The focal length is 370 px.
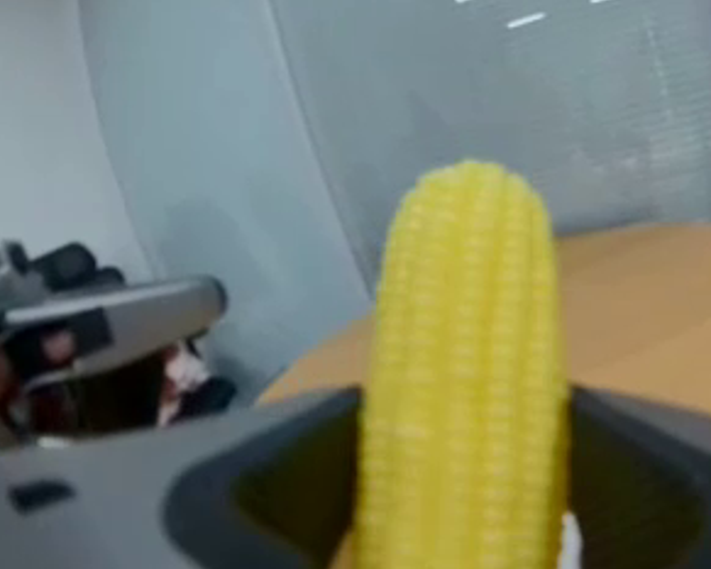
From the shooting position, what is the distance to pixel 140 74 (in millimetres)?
1286

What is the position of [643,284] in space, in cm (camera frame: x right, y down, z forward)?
(44.3, 1.7, 46.3)

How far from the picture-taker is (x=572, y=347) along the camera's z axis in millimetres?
428

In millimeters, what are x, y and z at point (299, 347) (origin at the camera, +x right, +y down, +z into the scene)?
(-217, 243, 1467)

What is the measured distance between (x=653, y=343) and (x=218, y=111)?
1.313 meters

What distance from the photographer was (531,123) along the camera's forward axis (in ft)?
2.308

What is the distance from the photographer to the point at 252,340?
5.244 feet

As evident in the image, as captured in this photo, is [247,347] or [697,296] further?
[247,347]

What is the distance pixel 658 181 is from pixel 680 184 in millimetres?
54

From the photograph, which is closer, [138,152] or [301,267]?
[301,267]

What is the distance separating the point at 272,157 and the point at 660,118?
1.071 m

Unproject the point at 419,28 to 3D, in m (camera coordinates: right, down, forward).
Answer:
(0.122, -0.603, 0.731)

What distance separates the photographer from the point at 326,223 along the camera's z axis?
1.125 m

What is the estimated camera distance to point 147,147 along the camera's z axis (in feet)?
4.674

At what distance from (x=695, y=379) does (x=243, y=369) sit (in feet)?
5.663

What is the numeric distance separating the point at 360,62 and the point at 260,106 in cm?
37.1

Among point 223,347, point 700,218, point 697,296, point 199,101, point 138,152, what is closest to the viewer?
point 697,296

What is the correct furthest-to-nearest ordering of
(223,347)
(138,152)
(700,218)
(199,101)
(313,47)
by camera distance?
(223,347) → (138,152) → (199,101) → (313,47) → (700,218)

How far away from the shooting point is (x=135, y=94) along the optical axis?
1343 millimetres

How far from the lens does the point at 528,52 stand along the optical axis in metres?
0.634

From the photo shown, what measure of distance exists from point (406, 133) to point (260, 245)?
2.243 feet

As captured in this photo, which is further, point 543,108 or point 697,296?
point 543,108

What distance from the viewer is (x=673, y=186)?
0.597m
